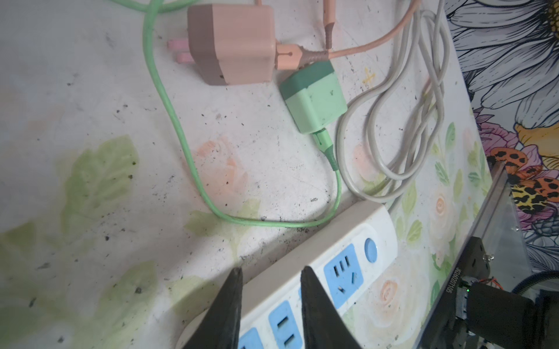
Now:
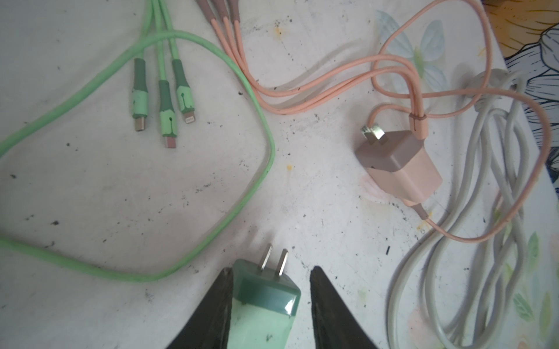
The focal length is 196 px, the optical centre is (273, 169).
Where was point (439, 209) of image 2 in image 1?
[381, 74]
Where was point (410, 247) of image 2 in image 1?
[356, 94]
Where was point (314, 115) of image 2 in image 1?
out of view
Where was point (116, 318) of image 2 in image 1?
[72, 49]
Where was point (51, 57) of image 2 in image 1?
out of view
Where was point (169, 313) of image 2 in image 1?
[129, 65]
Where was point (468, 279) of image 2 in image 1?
[402, 137]
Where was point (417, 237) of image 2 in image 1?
[363, 89]
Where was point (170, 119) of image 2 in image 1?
out of view
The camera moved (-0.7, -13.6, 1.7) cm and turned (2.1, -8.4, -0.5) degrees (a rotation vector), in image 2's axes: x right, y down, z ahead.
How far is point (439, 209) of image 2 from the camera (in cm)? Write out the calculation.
In image 1: (381, 74)
Lens distortion: small, but non-square pixels can throw off triangulation
Depth by eye ~ 20.0 cm
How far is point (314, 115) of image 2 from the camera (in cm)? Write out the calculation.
In image 1: out of view, so can't triangulate
Depth by eye ~ 16.1 cm
